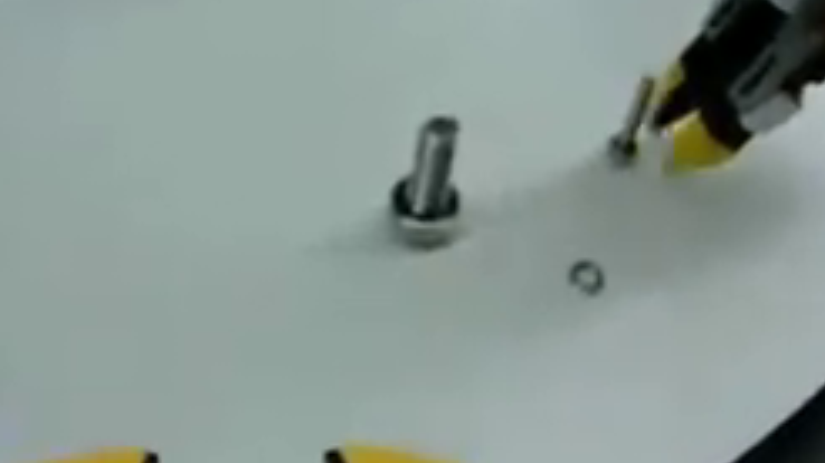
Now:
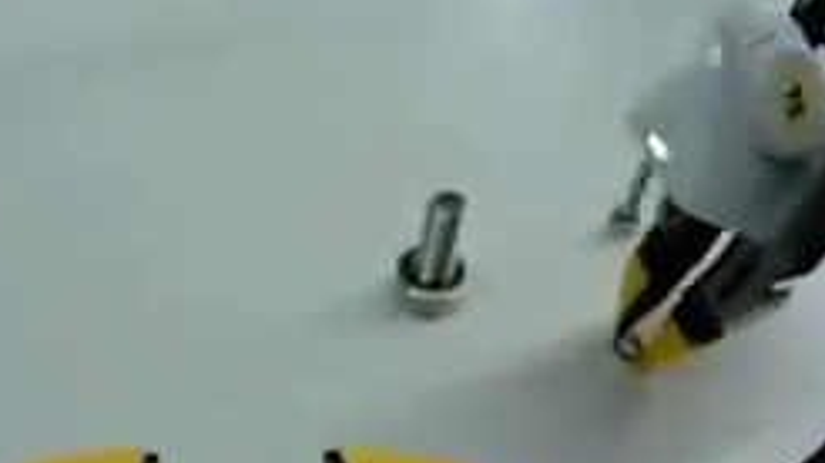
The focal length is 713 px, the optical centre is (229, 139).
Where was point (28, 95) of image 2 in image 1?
[11, 37]
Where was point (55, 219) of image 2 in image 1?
[41, 161]
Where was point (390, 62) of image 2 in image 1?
out of view
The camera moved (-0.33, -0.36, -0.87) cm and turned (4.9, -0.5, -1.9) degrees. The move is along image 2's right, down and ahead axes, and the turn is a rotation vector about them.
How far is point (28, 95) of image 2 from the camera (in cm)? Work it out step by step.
Same point in image 1: (11, 37)
Lens distortion: too large to triangulate
Depth ≈ 52.0 cm
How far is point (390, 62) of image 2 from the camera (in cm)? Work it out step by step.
Same point in image 1: out of view, so can't triangulate
Depth ≈ 54.4 cm
